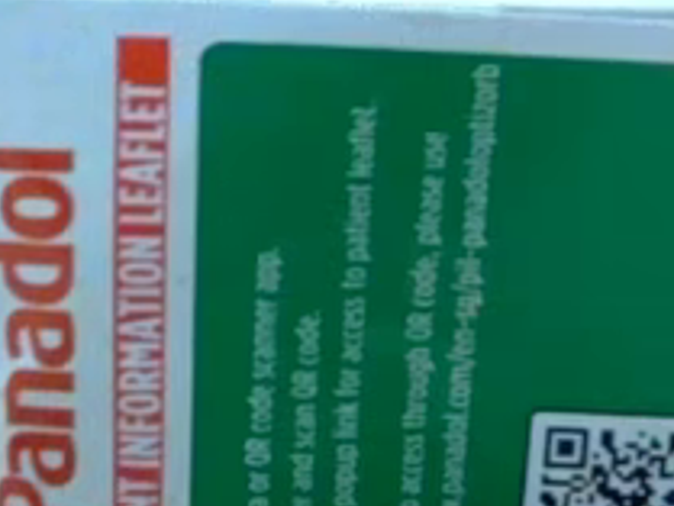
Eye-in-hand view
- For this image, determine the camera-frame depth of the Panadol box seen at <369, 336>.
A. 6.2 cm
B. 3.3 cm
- A
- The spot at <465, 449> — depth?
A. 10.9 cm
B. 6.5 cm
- B
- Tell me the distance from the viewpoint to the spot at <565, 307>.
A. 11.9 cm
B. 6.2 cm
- B
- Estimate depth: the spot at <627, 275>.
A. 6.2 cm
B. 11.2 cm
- A
